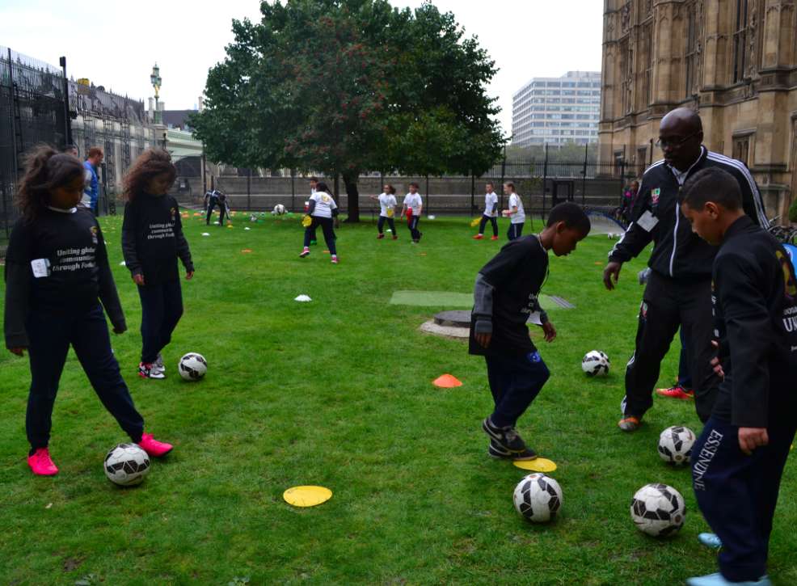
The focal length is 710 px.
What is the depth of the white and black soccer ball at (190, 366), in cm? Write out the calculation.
Endpoints: (177, 366), (207, 366)
True span ~ 29.1 cm
Span in pixels = 207 - 177 = 30 px
Distance from the camera = focal length * true span / span in pixels = 710 * 29.1 / 30 = 688.7 cm
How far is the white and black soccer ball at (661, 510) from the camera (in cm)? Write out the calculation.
Endpoints: (629, 510), (685, 510)
True span ~ 30.7 cm
Span in pixels = 685 - 629 = 56 px
Distance from the camera = focal length * true span / span in pixels = 710 * 30.7 / 56 = 389.2 cm
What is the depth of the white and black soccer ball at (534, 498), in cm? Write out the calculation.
Endpoints: (538, 472), (538, 523)
True span ~ 29.0 cm
Span in pixels = 523 - 472 = 51 px
Distance from the camera = focal length * true span / span in pixels = 710 * 29.0 / 51 = 403.7 cm
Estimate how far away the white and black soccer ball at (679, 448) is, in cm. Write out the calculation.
Endpoints: (676, 425), (676, 465)
True span ~ 27.8 cm
Span in pixels = 465 - 425 = 40 px
Distance from the camera = focal length * true span / span in pixels = 710 * 27.8 / 40 = 493.4 cm
